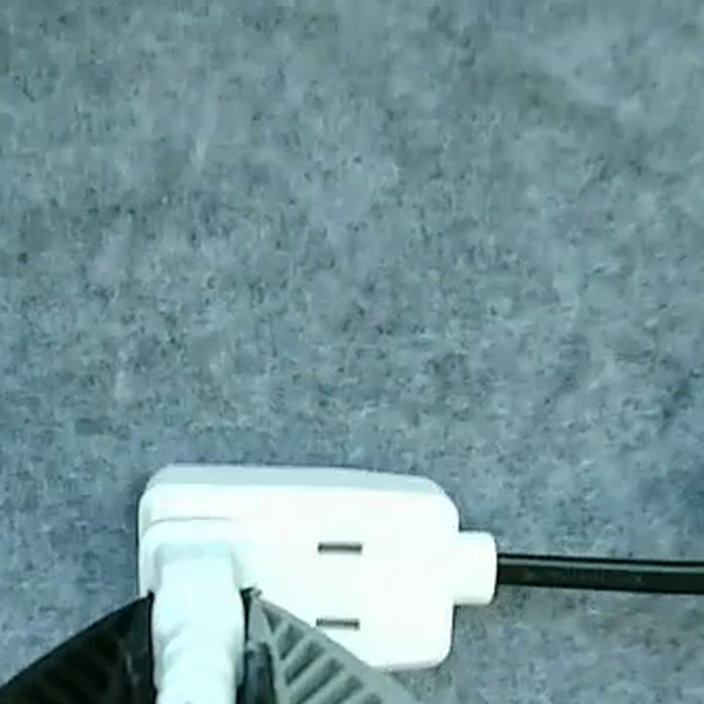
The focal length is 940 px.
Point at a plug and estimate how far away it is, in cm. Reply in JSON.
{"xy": [363, 554], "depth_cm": 14.4}
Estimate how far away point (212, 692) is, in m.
0.112
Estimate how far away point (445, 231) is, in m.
0.152
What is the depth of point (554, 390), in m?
0.157
